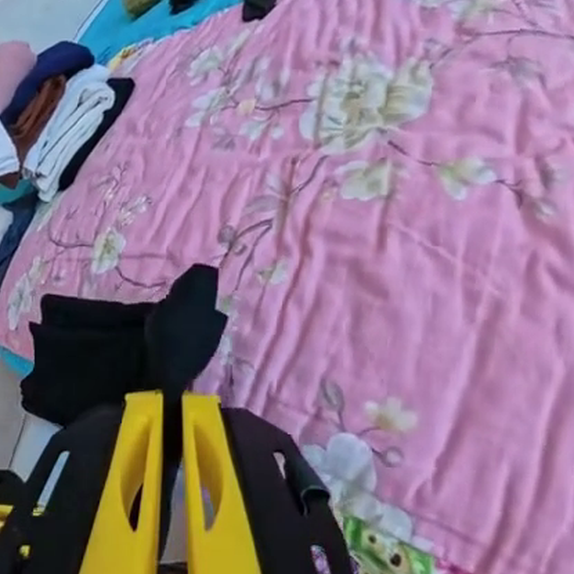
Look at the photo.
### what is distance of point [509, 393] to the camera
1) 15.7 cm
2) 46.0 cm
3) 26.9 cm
3

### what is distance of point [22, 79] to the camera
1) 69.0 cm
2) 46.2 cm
1

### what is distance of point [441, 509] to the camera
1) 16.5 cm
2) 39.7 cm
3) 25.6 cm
3

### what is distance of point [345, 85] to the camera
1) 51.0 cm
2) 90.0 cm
1

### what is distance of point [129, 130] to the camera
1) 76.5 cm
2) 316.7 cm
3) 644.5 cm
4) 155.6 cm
1

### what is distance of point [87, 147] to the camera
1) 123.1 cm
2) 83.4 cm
2

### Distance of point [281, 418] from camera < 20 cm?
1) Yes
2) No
2

